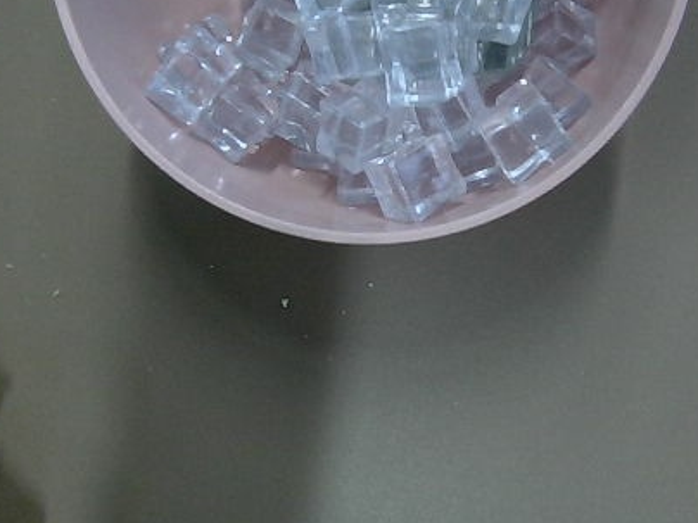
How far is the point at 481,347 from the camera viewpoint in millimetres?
337

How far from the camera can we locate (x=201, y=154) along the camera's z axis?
280 millimetres

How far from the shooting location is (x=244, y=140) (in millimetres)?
290

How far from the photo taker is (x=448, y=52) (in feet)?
0.830

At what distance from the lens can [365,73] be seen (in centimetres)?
26.2

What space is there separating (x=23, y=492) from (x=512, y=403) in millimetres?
215

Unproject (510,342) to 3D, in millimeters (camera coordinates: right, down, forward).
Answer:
(69, 35, 336)

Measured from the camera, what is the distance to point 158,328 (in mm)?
353

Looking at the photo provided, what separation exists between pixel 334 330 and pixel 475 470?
0.085 metres

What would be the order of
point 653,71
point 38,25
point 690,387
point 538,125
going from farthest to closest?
1. point 38,25
2. point 690,387
3. point 538,125
4. point 653,71

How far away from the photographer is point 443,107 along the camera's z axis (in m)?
0.260

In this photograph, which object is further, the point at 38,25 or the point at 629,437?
the point at 38,25

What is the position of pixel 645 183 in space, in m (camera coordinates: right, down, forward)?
(0.125, -0.033, 0.327)

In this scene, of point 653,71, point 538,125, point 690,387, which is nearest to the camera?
point 653,71

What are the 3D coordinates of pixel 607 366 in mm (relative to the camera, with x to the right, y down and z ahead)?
(109, 45, 331)

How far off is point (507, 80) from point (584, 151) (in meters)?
0.051

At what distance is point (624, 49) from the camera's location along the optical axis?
269 mm

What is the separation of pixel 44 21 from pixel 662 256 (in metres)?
0.284

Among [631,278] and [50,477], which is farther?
[50,477]

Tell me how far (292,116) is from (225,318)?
0.338 feet

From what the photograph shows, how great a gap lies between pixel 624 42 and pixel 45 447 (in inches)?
11.42

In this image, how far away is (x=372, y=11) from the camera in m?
0.259

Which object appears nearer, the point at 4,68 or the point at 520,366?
the point at 520,366
